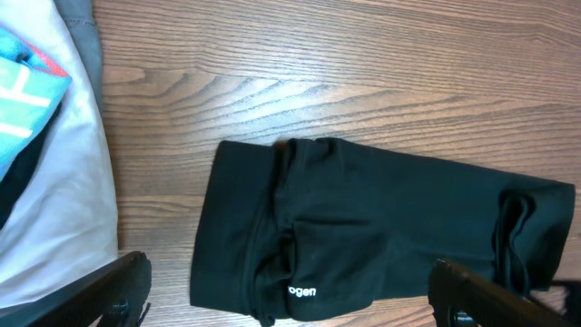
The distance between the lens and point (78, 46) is 24 cm.
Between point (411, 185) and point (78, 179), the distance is 33 cm.
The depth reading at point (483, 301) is 7 cm.
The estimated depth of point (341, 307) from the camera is 34 cm.
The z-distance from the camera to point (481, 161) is 39 cm.
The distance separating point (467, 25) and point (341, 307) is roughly 38 cm.
